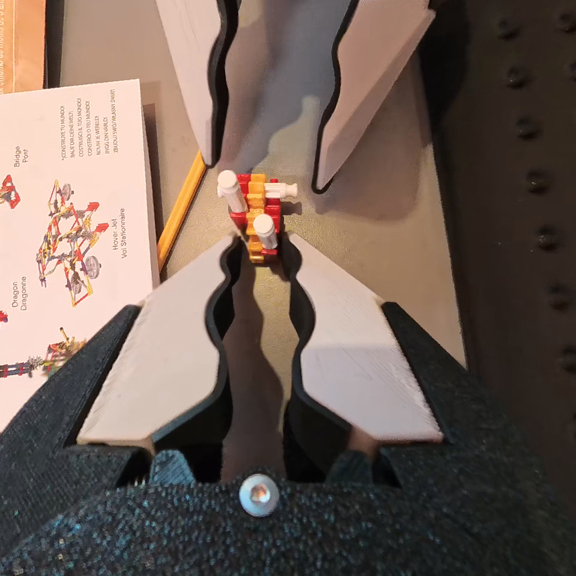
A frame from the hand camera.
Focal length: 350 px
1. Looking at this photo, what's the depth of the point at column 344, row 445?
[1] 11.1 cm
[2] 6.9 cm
2
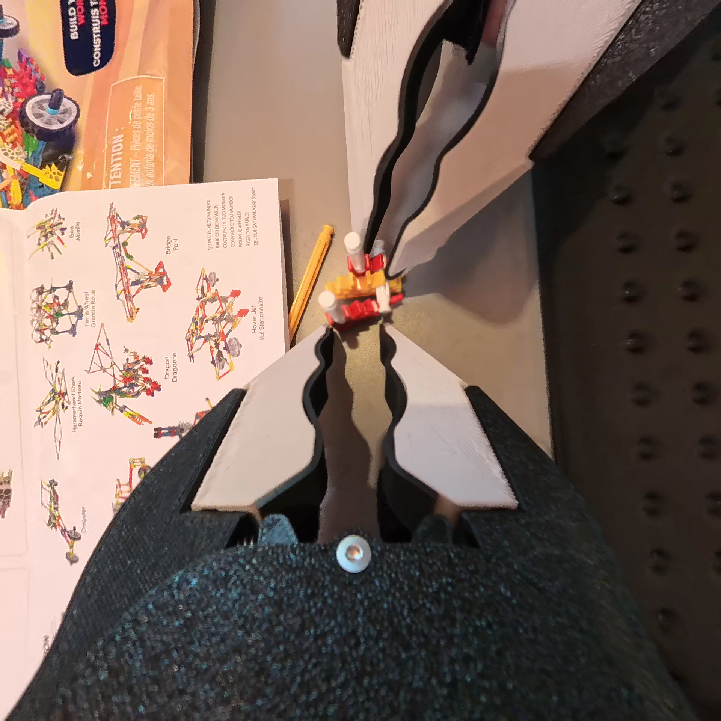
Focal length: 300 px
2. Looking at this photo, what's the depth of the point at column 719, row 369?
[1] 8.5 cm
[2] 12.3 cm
2
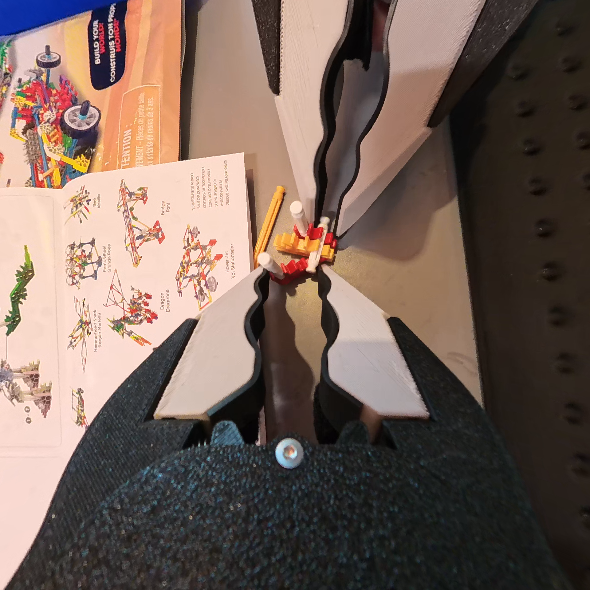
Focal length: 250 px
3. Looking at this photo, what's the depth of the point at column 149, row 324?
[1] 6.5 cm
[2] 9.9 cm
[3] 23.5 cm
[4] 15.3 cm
4
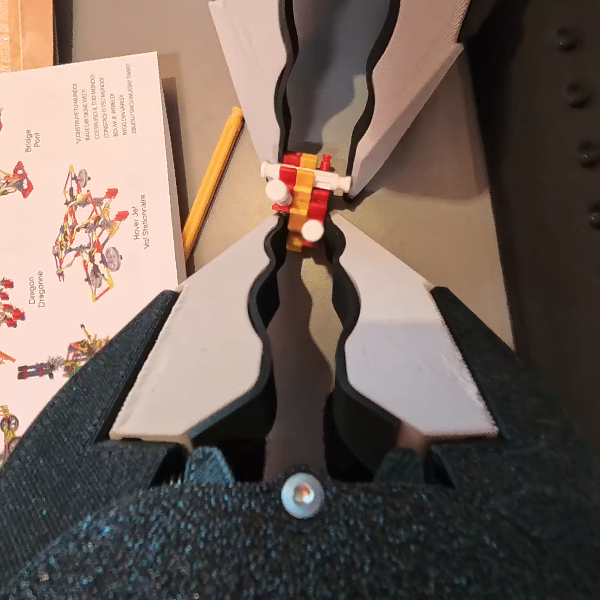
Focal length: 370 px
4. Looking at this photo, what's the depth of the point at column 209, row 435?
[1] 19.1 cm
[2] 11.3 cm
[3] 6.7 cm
3
